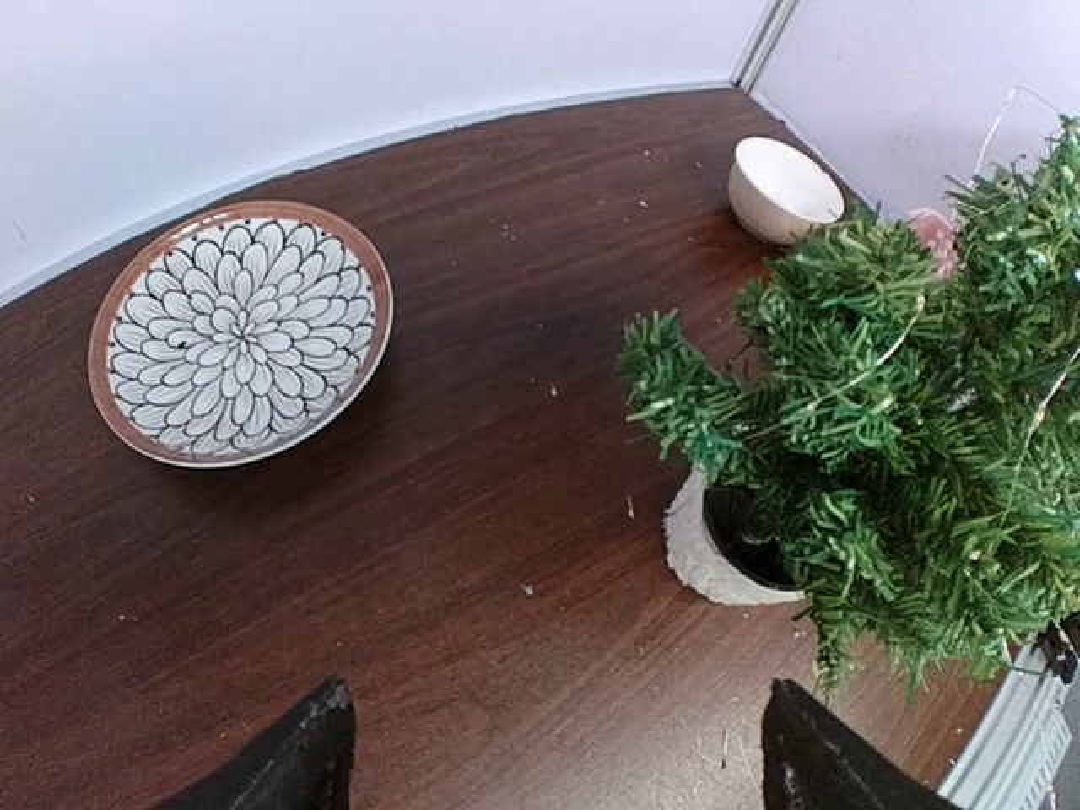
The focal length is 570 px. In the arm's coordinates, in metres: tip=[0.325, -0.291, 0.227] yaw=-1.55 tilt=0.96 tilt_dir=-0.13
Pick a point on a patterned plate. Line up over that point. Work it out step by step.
Patterned plate: pixel (242, 329)
Going straight down, the gripper lands at: (476, 715)
Error right in the picture: about -0.174 m
Error up in the picture: about 0.219 m
Picture right, in the arm's axes = (cos(yaw), sin(yaw)) = (cos(-1.55), sin(-1.55)) = (0.021, -1.000)
Picture up, in the arm's axes = (-sin(yaw), cos(yaw)) = (1.000, 0.021)
Move = error right * picture right + error up * picture up = -0.174 * (0.021, -1.000) + 0.219 * (1.000, 0.021) = (0.215, 0.179) m
New position = tip + move = (0.325, -0.291) + (0.215, 0.179) = (0.540, -0.112) m
Length of the move = sqrt(0.215^2 + 0.179^2) = 0.280 m
Lined up before moving (within 0.02 m)? 0.280 >= 0.02, so no
